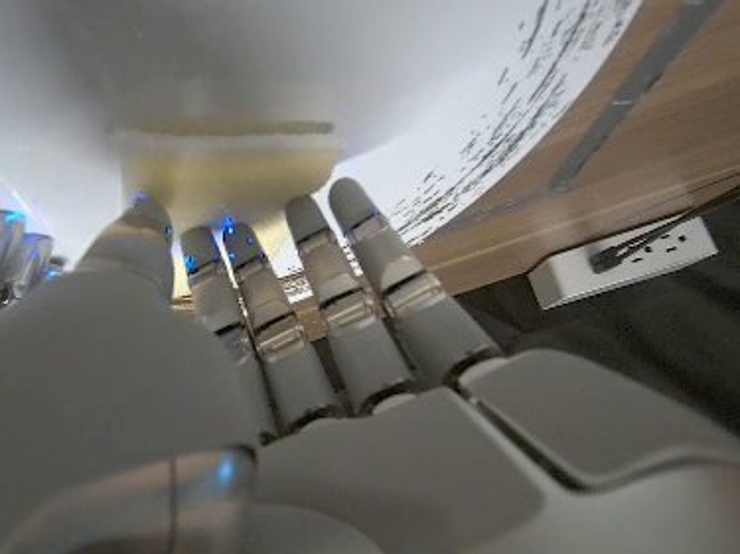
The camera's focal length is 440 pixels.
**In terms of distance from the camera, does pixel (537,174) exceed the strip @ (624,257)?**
nope

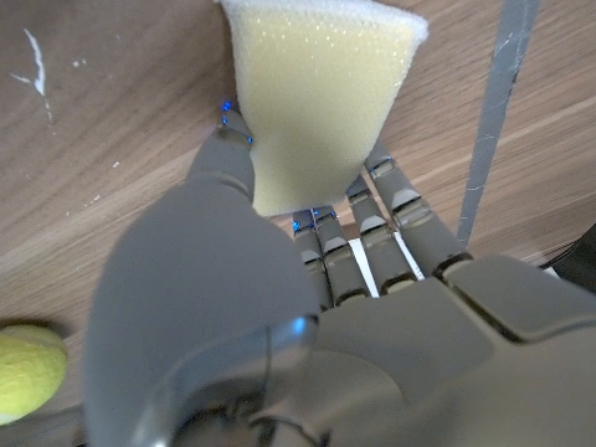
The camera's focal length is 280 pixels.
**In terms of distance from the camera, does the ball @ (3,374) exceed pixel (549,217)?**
nope

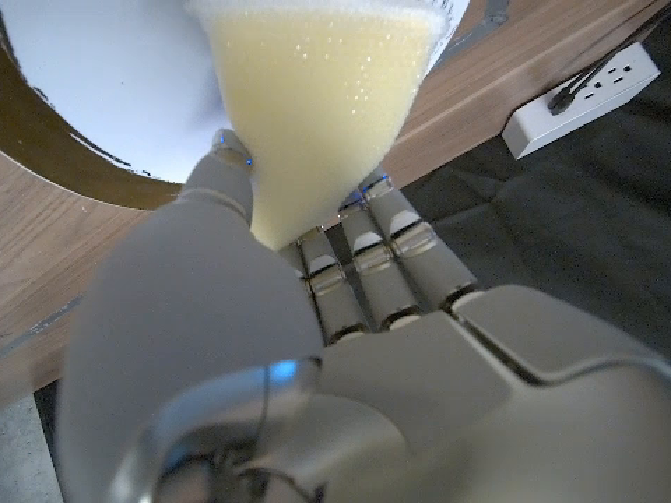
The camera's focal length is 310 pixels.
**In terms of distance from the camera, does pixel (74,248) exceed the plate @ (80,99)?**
yep

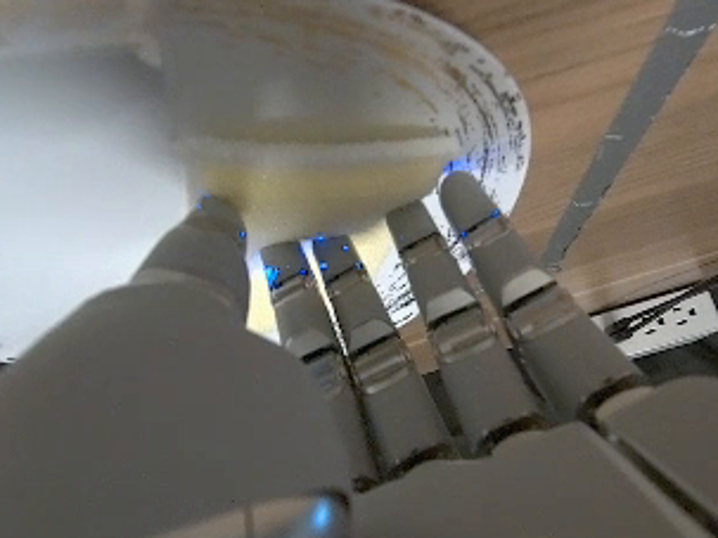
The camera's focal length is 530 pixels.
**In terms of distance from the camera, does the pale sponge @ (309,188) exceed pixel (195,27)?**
yep

